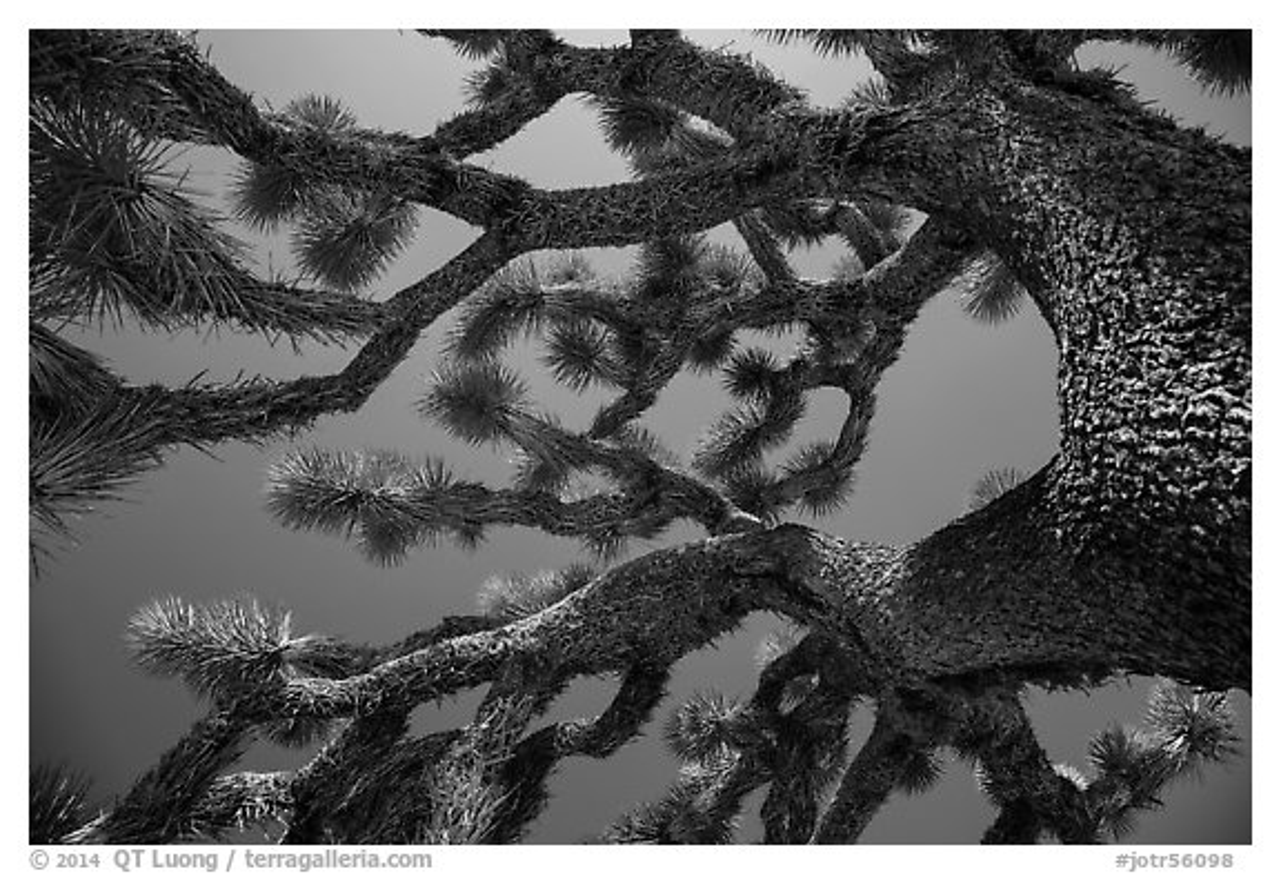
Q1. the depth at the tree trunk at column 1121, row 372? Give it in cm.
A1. It's roughly 166.7 cm from the lens.

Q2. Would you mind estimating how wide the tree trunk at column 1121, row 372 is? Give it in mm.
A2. Maybe 698 mm.

